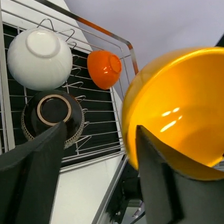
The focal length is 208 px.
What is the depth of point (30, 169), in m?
0.085
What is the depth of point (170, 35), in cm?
63.1
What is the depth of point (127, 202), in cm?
61.6
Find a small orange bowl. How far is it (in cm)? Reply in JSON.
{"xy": [104, 69], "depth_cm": 54.9}
